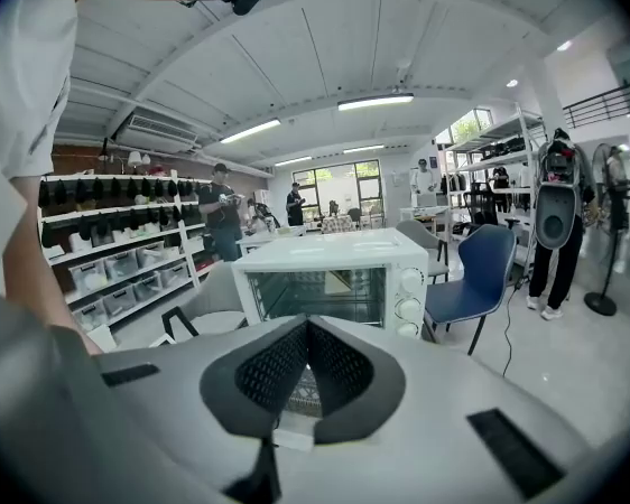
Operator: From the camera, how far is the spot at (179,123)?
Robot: 1.88 m.
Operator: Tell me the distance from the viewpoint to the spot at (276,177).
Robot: 4.79 m.
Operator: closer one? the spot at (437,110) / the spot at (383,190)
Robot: The spot at (437,110).
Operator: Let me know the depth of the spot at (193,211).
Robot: 2.60 m.
